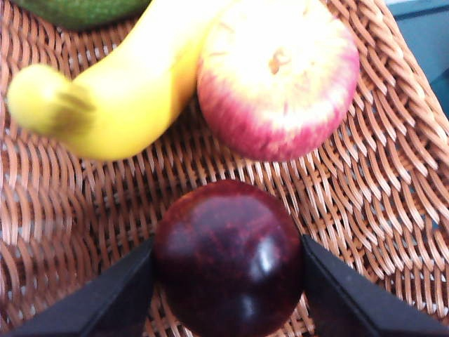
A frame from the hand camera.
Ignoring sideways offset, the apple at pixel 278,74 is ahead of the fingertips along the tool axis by 0.9 in.
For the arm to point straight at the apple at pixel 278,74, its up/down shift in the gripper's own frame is 2.4 in up.
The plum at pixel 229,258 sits 0.9 in from the gripper's fingertips.
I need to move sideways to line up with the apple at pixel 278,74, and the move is 0.7 in to the right.
